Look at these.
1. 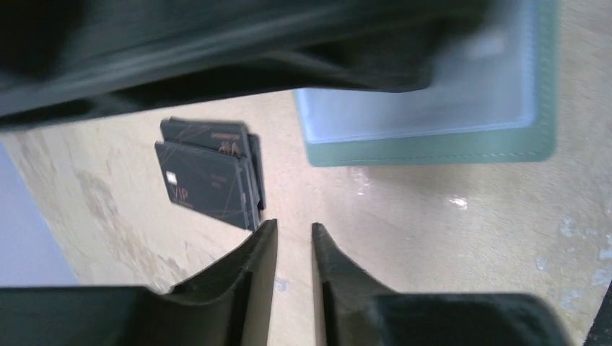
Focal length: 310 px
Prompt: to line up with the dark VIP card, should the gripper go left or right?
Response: Left

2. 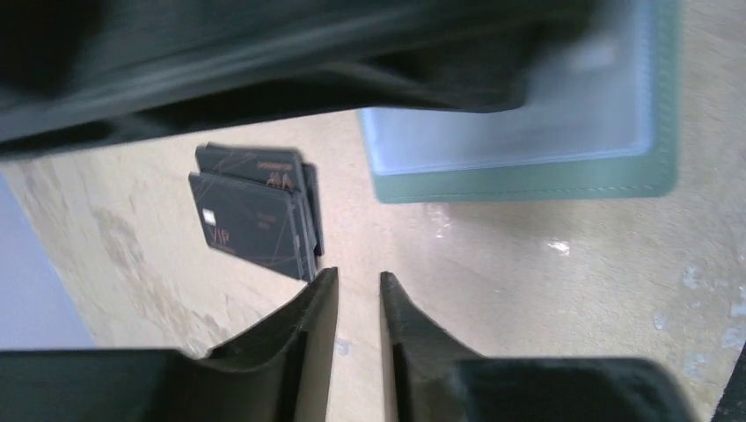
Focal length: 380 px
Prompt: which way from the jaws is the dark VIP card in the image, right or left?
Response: Left

